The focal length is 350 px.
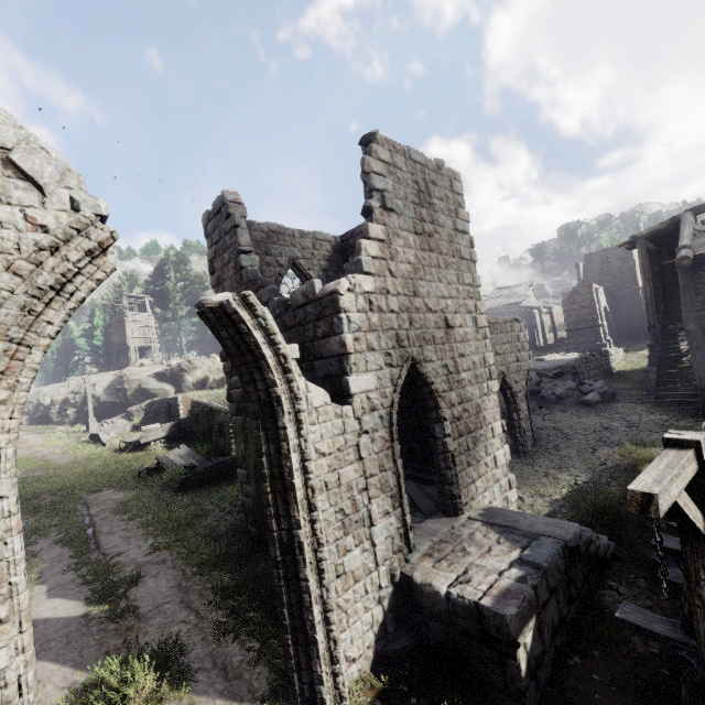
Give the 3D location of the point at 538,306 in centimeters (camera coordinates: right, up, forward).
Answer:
(2154, 531, 4091)

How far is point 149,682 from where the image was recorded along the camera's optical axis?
6008mm

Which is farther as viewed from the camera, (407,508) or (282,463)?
(407,508)

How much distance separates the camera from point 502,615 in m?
5.44

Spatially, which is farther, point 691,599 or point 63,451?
point 63,451

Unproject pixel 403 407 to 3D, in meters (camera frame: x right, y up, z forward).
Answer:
(1.93, -2.05, 13.25)

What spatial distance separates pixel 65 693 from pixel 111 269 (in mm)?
7510

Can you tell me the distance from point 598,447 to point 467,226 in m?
10.2

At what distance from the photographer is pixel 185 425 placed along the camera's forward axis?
2469cm

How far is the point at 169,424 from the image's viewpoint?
917 inches

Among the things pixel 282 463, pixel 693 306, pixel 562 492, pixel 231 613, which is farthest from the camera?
pixel 693 306

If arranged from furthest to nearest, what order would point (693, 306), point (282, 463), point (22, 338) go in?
point (693, 306) → point (282, 463) → point (22, 338)

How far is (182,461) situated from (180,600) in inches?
410

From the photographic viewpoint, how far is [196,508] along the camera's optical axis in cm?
1340

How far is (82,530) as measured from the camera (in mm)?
12180

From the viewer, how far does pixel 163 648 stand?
6.46 m

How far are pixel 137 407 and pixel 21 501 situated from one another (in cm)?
1874

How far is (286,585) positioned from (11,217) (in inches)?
247

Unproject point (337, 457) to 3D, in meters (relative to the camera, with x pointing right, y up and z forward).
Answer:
(-0.28, -1.95, 6.55)

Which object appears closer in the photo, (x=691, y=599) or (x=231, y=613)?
(x=691, y=599)

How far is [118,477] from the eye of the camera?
16891mm

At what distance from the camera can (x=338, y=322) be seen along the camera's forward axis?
7.09m

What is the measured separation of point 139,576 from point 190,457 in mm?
9190
